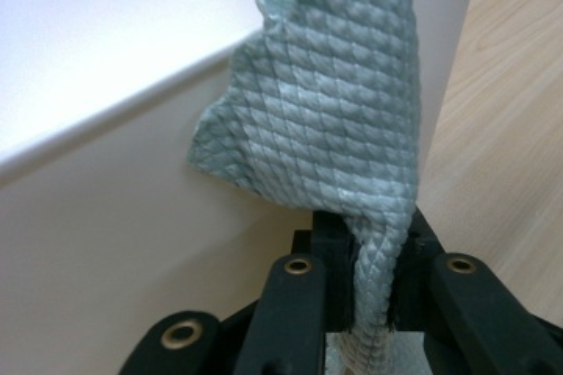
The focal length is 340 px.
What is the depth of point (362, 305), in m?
0.083
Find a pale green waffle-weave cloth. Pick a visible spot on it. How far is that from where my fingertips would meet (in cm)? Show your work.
Where the fingertips would meet: pixel (362, 207), depth ≈ 11.2 cm
Pale green waffle-weave cloth: pixel (327, 117), depth ≈ 7.2 cm
Ahead = object depth - fingertip depth = 7.2 - 11.2 = -4.0 cm
Right of the fingertips ≈ -1.1 cm
Down from the fingertips ≈ -2.1 cm
Straight-line distance = √(ahead² + right² + down²) = √((-4.0)² + (-1.1)² + (-2.1)²) = 4.6 cm
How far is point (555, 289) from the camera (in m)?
0.169
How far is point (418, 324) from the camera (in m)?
0.078
